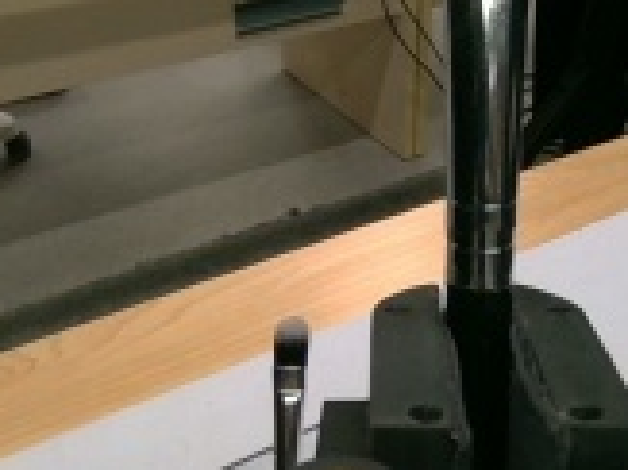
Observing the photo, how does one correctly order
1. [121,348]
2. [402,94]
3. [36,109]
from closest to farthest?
[121,348] → [402,94] → [36,109]

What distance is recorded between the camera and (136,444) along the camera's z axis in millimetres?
368

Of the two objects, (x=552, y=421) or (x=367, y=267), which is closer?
(x=552, y=421)

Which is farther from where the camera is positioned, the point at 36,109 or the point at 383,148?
the point at 36,109

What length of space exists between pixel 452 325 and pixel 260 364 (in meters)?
0.32

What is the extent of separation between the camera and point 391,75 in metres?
1.80

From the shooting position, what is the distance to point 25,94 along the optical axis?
1.40 meters

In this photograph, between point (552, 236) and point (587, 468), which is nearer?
point (587, 468)

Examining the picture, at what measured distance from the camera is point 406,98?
5.854 ft

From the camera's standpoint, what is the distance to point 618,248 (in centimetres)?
47.7

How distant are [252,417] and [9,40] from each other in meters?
1.12

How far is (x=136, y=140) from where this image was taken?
1957 mm

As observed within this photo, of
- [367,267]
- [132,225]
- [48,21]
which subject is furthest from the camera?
[132,225]

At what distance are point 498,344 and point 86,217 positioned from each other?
1.66 m

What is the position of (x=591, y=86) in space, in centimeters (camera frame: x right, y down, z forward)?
(50.5, -26.8, 150.6)

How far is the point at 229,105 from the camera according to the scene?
2.09 meters

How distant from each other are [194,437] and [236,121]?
5.553 feet

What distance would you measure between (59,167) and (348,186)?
0.62 metres

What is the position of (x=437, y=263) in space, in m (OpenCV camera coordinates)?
(0.075, 0.018, 0.502)

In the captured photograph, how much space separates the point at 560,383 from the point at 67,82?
4.699 feet

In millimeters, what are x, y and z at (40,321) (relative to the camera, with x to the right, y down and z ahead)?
(-453, 148, 1435)

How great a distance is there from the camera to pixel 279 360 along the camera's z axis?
0.23 meters

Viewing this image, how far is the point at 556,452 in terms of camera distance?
0.07 metres
